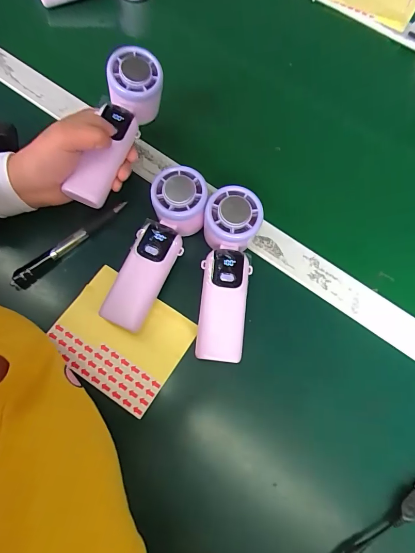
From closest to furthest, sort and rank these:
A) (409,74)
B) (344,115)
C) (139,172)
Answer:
(139,172)
(409,74)
(344,115)

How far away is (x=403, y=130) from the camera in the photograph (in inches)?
23.47

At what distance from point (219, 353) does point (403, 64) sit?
1.707ft

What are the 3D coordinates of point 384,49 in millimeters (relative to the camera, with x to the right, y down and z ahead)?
(270, -346, 518)

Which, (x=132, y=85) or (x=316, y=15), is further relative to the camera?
(x=316, y=15)

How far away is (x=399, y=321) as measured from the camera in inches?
13.83

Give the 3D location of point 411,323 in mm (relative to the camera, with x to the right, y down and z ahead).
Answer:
(210, 48, 350)

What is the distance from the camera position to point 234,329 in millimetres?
314

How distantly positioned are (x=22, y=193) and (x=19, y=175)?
0.058 feet

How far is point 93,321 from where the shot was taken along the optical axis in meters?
0.336

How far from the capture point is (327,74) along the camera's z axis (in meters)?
0.584

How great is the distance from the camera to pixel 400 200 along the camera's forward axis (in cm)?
70.6

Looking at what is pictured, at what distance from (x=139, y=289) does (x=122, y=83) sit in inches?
8.25

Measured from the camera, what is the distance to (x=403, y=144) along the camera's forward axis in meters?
0.621

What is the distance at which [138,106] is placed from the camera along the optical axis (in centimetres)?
35.6

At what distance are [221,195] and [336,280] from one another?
153 mm

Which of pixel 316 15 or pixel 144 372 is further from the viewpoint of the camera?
pixel 316 15

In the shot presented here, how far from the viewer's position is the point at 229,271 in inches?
12.77

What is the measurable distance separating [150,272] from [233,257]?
0.263 ft

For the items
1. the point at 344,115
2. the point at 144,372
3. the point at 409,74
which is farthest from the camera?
the point at 344,115

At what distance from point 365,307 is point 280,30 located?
575 millimetres

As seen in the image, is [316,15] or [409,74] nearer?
[409,74]

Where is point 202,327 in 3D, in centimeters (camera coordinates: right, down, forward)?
(-0.5, 4.8, 31.8)
